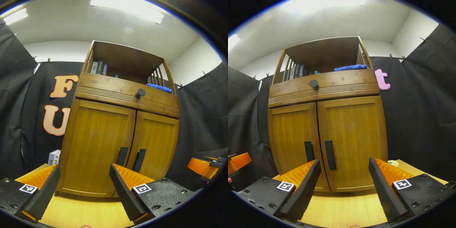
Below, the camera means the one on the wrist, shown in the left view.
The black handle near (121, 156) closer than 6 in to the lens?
No.
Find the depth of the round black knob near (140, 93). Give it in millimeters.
Approx. 437 mm.
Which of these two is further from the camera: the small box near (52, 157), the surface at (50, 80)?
The surface at (50, 80).
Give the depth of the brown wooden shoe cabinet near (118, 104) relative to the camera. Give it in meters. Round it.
Approx. 0.44 m.
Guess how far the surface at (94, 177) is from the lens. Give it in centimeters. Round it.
Approx. 36 cm.
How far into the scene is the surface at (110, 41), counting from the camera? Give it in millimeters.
Approx. 1759 mm.
